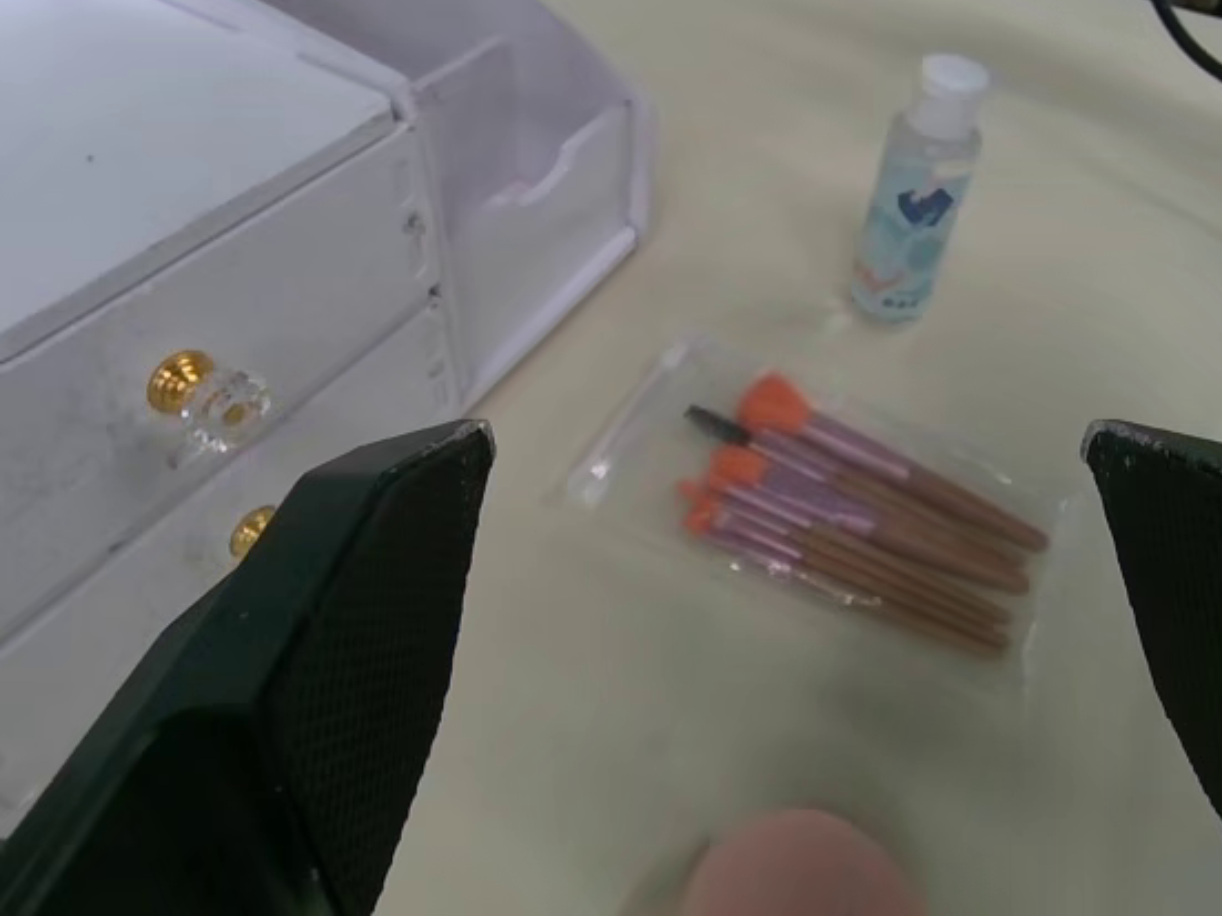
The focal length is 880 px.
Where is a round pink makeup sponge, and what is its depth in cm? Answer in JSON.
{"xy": [801, 861], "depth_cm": 19.6}
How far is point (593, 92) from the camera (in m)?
0.32
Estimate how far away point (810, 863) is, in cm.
19.6
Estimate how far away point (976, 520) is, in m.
0.28
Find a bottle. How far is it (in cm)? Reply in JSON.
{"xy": [934, 140], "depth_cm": 28.8}
